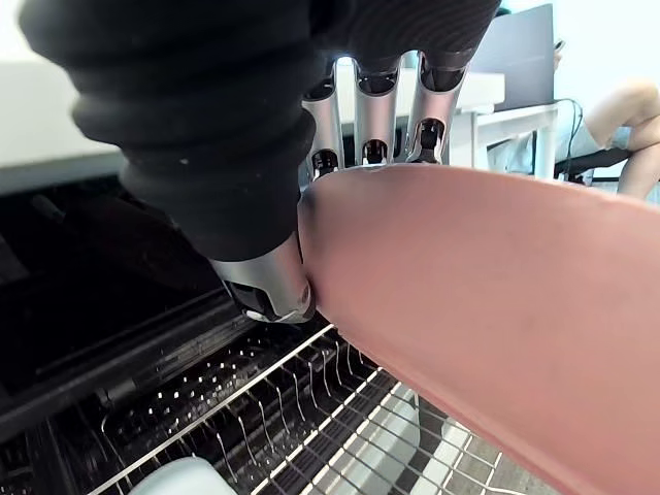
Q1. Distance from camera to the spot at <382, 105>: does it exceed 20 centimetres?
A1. No

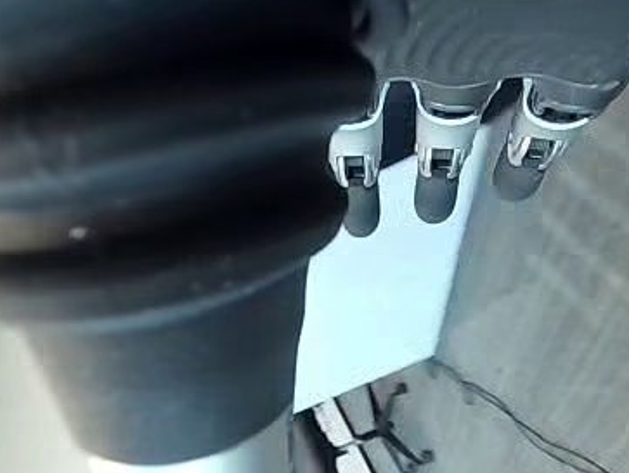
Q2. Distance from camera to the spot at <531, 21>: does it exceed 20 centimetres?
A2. No

